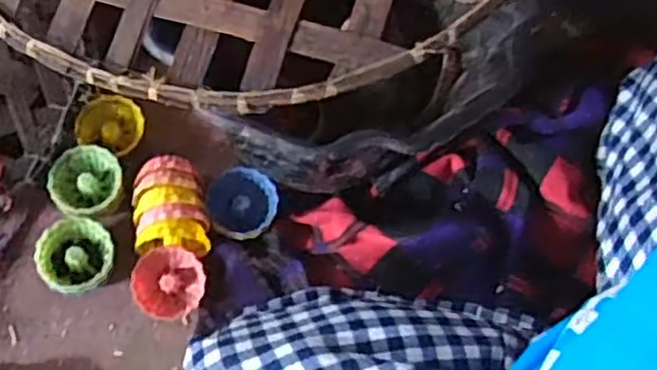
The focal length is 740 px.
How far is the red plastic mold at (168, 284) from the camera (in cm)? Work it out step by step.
Edges: (130, 283), (206, 283)
Real size ~ 6.7 cm
Size in the image = 206 - 130 = 76 px
Distance from the camera = focal length * real size / size in the image = 740 * 6.7 / 76 = 65.2 cm
